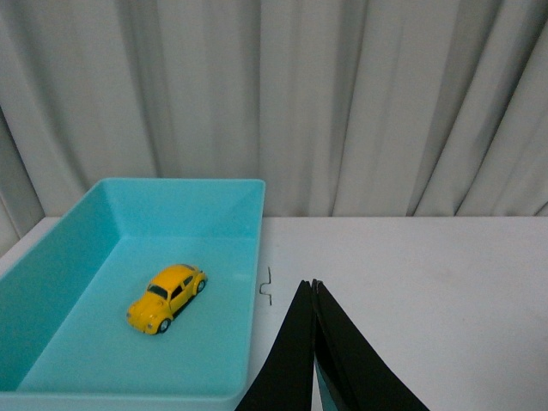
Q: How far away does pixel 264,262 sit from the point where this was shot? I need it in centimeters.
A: 49.9 centimeters
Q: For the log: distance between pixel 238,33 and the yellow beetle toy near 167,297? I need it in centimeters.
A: 33.8 centimeters
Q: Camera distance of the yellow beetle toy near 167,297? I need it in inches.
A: 15.2 inches
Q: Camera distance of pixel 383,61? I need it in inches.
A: 17.7 inches
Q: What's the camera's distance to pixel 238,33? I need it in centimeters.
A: 44.2 centimeters
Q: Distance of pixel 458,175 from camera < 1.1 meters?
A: yes
